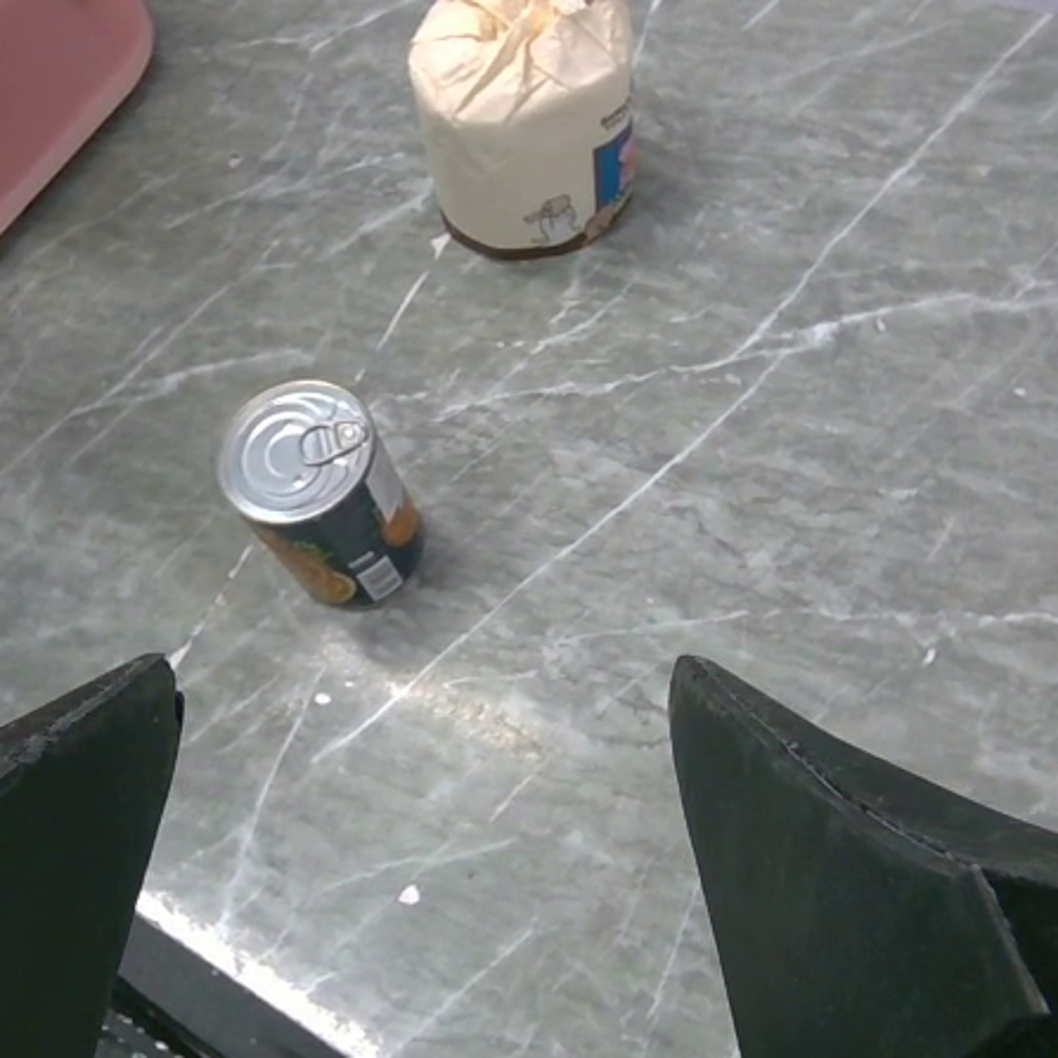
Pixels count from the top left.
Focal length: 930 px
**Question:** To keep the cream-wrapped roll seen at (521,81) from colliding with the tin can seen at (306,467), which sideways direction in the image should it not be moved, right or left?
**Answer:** left

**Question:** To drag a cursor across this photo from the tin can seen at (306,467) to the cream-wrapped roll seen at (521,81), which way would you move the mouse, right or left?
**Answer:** right

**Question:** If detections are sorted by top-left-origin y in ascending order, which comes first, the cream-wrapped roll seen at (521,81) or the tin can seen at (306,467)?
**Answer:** the cream-wrapped roll

